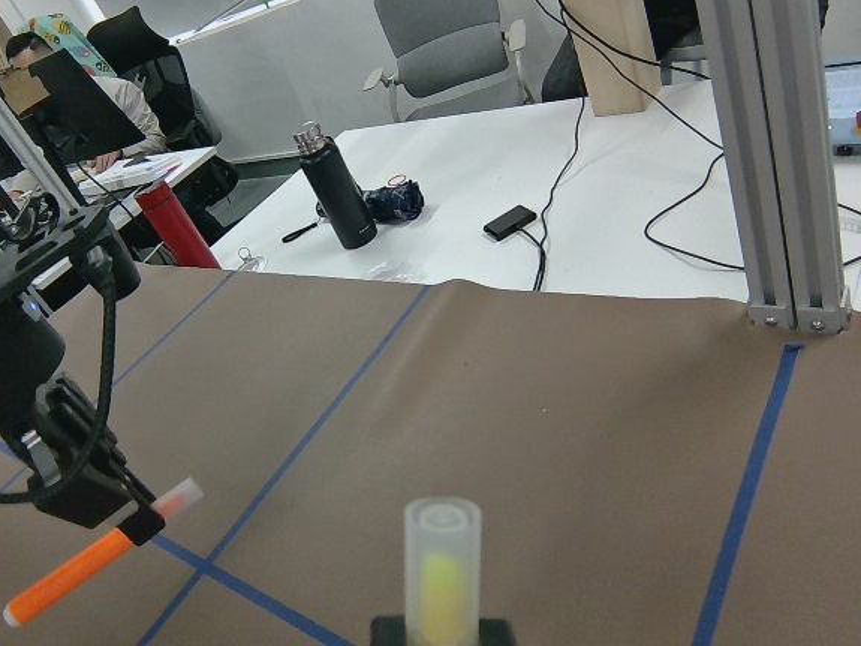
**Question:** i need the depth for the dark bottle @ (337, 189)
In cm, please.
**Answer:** about 117.3 centimetres

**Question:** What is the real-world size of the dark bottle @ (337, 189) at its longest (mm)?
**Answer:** about 230 millimetres

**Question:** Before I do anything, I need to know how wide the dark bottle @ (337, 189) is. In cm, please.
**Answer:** about 6.6 centimetres

